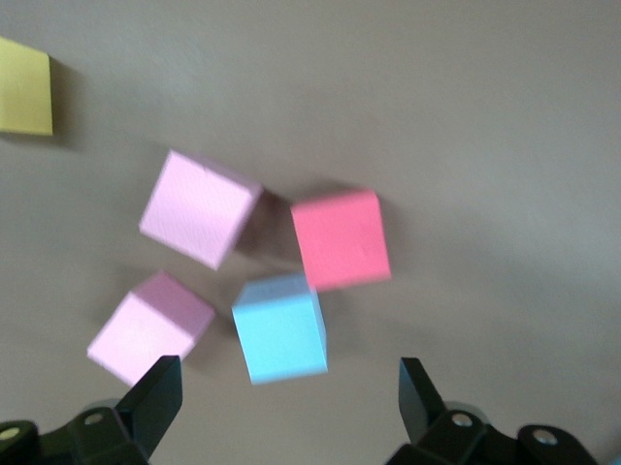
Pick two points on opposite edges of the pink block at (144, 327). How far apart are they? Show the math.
Physical span ≈ 6.1 cm
Opposite edges: (118, 308), (183, 356)
Apparent span = √((183 - 118)² + (356 - 308)²) = 81 px
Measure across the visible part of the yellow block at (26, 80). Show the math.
Physical span ≈ 6.3 cm
Opposite edges: (26, 46), (26, 133)
Apparent span = 133 - 46 = 87 px
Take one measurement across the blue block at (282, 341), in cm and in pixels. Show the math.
Physical span ≈ 8.4 cm
Opposite edges: (271, 278), (289, 377)
Apparent span = √((289 - 271)² + (377 - 278)²) = 101 px
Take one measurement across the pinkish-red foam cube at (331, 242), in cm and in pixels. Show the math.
Physical span ≈ 5.9 cm
Opposite edges: (300, 248), (383, 233)
Apparent span = √((383 - 300)² + (248 - 233)²) = 84 px
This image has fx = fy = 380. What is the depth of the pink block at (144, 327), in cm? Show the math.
Depth = focal length × physical span / apparent span = 380 × 6.1 / 81 = 28.6 cm
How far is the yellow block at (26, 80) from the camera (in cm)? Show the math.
Depth = focal length × physical span / apparent span = 380 × 6.3 / 87 = 27.5 cm
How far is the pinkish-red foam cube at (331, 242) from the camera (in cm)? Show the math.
Depth = focal length × physical span / apparent span = 380 × 5.9 / 84 = 26.7 cm
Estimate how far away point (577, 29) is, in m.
0.29
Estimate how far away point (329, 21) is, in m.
0.29
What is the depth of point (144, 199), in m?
0.32
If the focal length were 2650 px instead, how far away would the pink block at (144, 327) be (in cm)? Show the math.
Depth = focal length × physical span / apparent span = 2650 × 6.1 / 81 = 199.6 cm
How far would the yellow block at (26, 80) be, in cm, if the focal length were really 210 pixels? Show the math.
Depth = focal length × physical span / apparent span = 210 × 6.3 / 87 = 15.2 cm
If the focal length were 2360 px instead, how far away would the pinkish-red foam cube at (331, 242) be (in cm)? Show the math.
Depth = focal length × physical span / apparent span = 2360 × 5.9 / 84 = 165.8 cm
